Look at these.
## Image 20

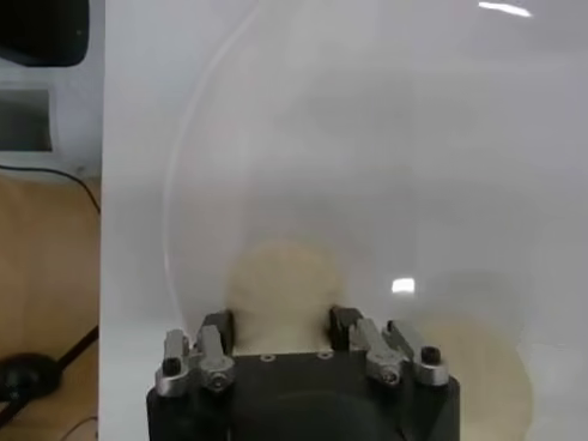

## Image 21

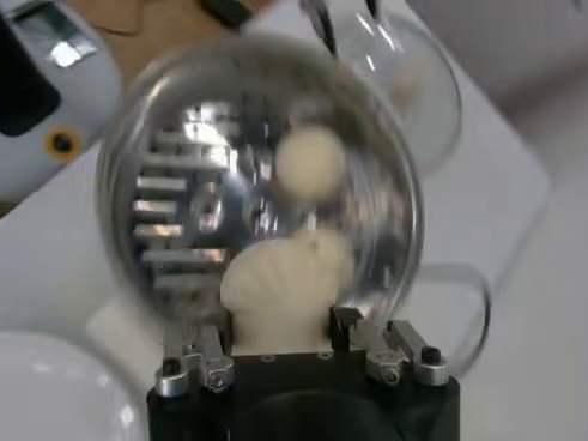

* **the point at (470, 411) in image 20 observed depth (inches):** 8.6
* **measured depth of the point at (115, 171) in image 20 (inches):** 9.3
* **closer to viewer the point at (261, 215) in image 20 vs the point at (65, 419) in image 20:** point at (261, 215) in image 20
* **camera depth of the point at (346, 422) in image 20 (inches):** 4.9
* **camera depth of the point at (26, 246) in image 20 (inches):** 38.7
